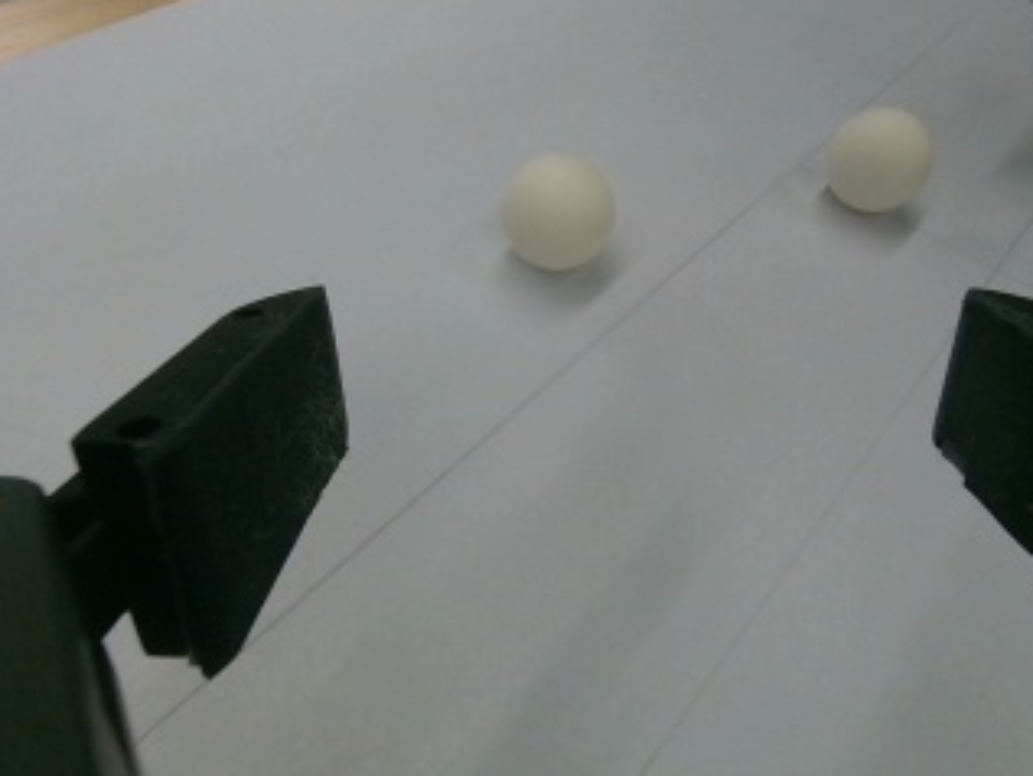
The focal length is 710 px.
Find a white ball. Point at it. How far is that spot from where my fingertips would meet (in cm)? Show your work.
Where the fingertips would meet: at (626, 354), depth ≈ 10.8 cm
White ball: at (881, 145), depth ≈ 26.6 cm
Forward = object depth − fingertip depth = 26.6 − 10.8 = 15.8 cm
Right of the fingertips ≈ 10.3 cm
Down from the fingertips ≈ -8.6 cm
Straight-line distance = √(forward² + right² + down²) = √(15.8² + 10.3² + (-8.6)²) = 20.7 cm
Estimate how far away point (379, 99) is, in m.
0.319
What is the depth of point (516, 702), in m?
0.170
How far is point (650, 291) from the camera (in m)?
0.258
